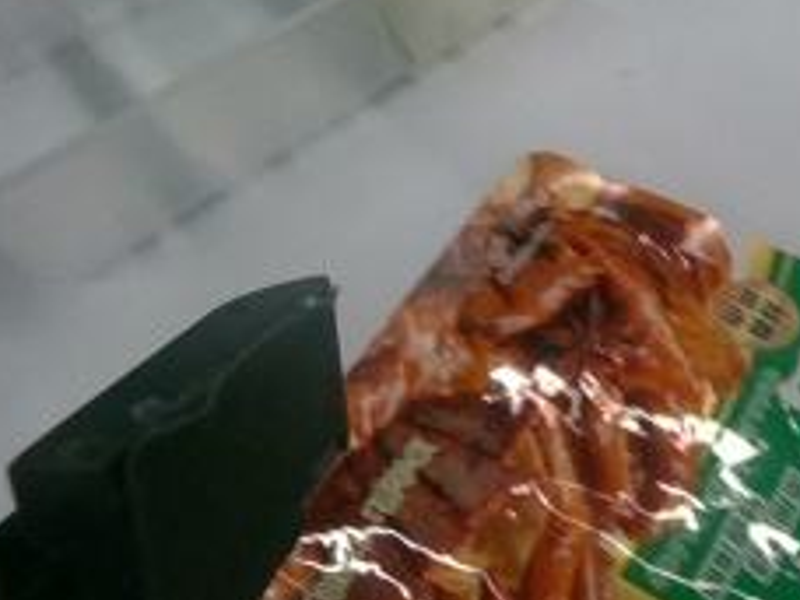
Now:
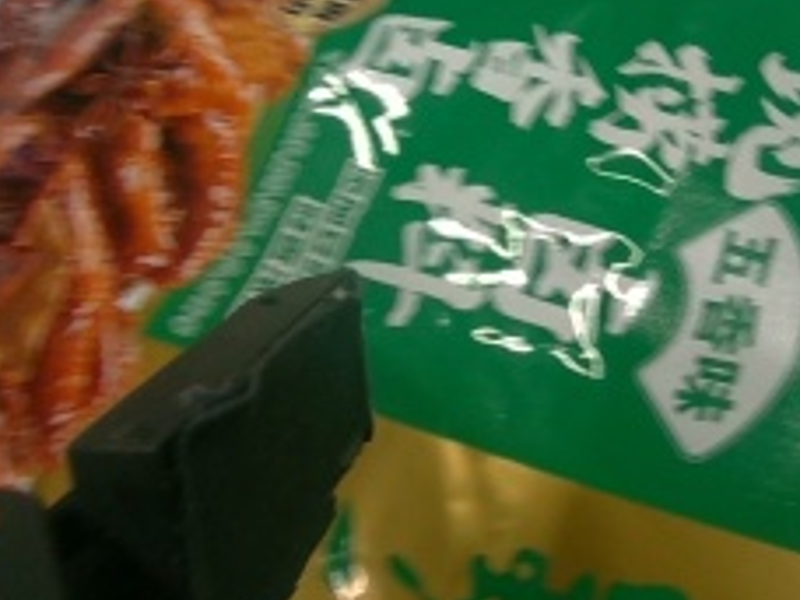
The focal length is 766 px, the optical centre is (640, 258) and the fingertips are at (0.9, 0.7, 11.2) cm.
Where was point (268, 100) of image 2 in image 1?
[718, 396]
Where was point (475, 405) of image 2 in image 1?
out of view
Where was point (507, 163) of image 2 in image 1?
out of view
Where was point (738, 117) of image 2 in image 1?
out of view
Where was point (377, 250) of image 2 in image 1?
out of view
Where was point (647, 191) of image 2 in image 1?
out of view
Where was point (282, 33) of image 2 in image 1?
[726, 340]
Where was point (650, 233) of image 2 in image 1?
out of view
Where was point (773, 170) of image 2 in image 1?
out of view
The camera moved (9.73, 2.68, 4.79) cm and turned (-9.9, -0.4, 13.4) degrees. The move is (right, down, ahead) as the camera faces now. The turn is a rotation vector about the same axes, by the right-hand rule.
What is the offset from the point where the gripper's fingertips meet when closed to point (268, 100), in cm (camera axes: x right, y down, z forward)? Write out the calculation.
Match in image 1: (718, 396)
Lens distortion: small
Without the rotation = (718, 396) rotated by (9.9, 0.4, -13.4) degrees = (736, 241)
Disparity in x = 736 - 268 = 468 px
Pixels from centre = 736 - 640 = 96 px
Depth = (focal length · move right - pixels from centre · move ahead) / disparity = (766 · 9.73 - 96 · 4.79) / 468 = (7453.18 - 459.84) / 468 = 6993.34 / 468 = 14.9 cm
Right of the camera = (x - centre x) · depth / focal length = (268 - 640) · 14.9 / 766 = -7.2 cm
Down from the camera = (y - centre y) · depth / focal length = (100 - 258) · 14.9 / 766 = -3.1 cm
Offset = (right, down, depth) - fingertips = (-7.2, -3.1, 14.9) - (0.9, 0.7, 11.2) = (-8.1, -3.8, 3.7) cm
Would closing now pinch that exact spot? no
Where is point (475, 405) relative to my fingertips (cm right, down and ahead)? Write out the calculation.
Match in image 1: out of view, so can't triangulate
Depth ≈ 11.8 cm
Right of the camera = (x - centre x) · depth / focal length = (475 - 640) · 11.8 / 766 = -2.5 cm
Down from the camera = (y - centre y) · depth / focal length = (405 - 258) · 11.8 / 766 = 2.3 cm
Offset = (right, down, depth) - fingertips = (-2.5, 2.3, 11.8) - (0.9, 0.7, 11.2) = (-3.4, 1.6, 0.6) cm
Would closing now pinch that exact spot? maybe
